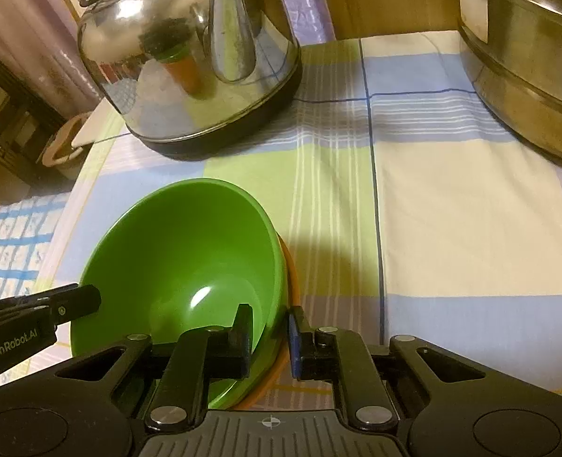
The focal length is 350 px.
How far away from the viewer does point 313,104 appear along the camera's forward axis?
371 mm

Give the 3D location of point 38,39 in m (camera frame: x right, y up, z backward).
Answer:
(-1.212, 0.959, -1.249)

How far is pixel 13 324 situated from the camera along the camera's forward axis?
0.113 metres

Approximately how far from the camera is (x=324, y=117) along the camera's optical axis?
0.357m

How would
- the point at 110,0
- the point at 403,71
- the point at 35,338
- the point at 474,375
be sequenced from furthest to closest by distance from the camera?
the point at 403,71
the point at 110,0
the point at 35,338
the point at 474,375

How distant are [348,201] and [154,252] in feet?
0.542

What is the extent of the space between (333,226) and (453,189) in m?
0.107

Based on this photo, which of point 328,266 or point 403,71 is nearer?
point 328,266

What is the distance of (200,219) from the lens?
0.665 feet

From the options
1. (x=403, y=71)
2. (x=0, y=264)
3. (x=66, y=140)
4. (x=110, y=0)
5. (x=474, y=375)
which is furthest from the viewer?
(x=66, y=140)

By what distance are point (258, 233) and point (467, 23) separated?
0.847ft

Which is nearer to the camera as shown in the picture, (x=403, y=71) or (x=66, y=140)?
(x=403, y=71)

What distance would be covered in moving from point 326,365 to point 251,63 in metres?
0.270

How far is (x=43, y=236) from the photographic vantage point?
2.803 feet

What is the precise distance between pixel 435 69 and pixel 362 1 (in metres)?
0.134

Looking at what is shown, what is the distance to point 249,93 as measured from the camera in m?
0.320

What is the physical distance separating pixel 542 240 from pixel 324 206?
189mm

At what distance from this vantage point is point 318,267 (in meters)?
0.271

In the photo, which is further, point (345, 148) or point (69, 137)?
point (69, 137)

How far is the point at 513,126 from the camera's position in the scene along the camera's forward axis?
255mm

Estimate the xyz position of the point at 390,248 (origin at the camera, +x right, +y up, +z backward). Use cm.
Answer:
(8.4, -1.5, -26.1)

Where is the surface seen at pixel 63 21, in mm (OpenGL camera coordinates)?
(-987, 955, -1167)

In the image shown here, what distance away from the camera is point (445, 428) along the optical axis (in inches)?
1.99
